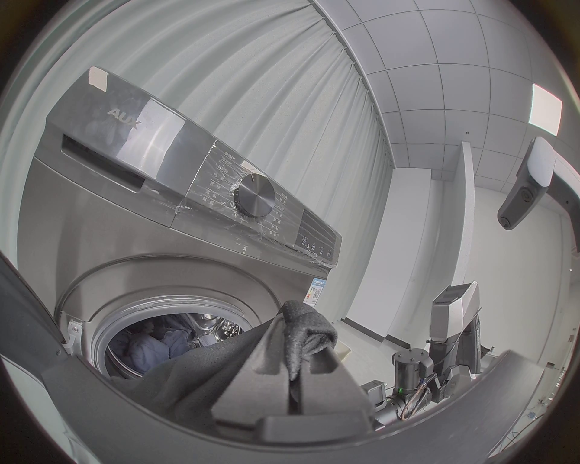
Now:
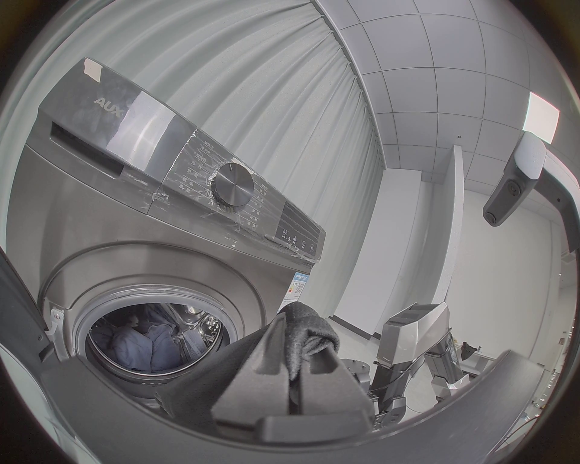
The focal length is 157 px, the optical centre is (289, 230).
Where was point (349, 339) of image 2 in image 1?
[362, 342]
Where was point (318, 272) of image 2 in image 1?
[332, 275]
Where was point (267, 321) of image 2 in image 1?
hidden
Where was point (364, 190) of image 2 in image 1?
[374, 190]
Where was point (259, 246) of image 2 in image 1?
[280, 254]
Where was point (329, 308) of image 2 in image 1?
[341, 310]
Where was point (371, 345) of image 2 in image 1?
[384, 347]
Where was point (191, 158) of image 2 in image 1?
[213, 169]
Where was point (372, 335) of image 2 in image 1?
[384, 338]
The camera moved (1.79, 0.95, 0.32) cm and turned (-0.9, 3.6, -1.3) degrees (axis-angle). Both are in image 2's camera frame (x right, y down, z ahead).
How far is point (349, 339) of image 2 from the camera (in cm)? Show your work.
Match in image 1: (362, 342)
Lens distortion: too large to triangulate
Estimated depth ~ 171.3 cm
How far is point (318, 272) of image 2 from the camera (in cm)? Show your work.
Match in image 1: (332, 275)
Lens distortion: small
Corrected for the turn = (332, 275) rotated by (0.9, -3.6, 1.3) degrees = (320, 273)
Shift in x = 320 - 318 = 2 px, too small to triangulate
Estimated depth ~ 151.5 cm
